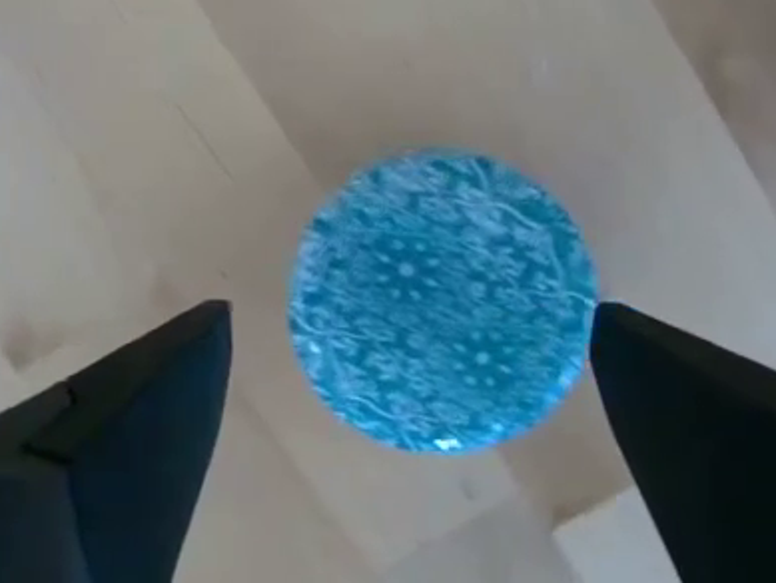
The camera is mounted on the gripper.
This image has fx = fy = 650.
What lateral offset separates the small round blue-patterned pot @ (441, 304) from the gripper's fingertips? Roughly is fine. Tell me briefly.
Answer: Something like 5 mm right.
